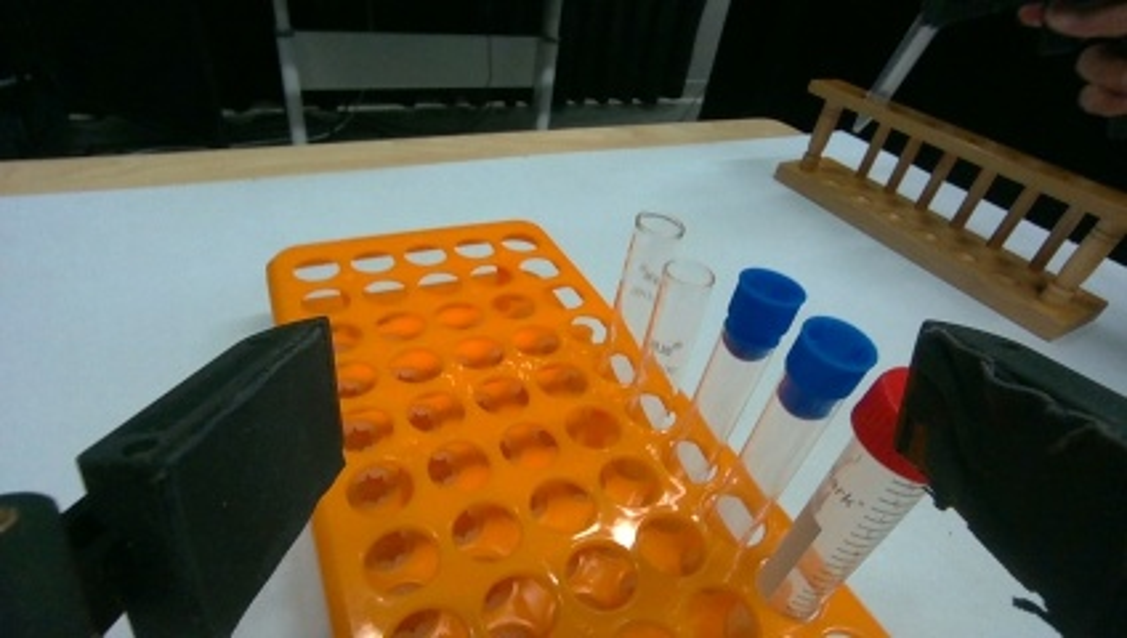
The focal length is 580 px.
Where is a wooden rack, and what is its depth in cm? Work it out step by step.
Pixel: (1037, 296)
Edge pixels: (803, 154), (1094, 270)
Size in pixels = √((1094 - 803)² + (270 - 154)²) = 313 px
Physical size ≈ 21.5 cm
Depth = focal length · physical size / size in pixels = 580 · 21.5 / 313 = 39.8 cm
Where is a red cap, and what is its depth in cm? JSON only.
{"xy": [878, 405], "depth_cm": 10.7}
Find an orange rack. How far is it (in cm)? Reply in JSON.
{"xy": [514, 519], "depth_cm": 15.8}
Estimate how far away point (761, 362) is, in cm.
14.7
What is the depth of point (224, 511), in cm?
6.2
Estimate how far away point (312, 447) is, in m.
0.080
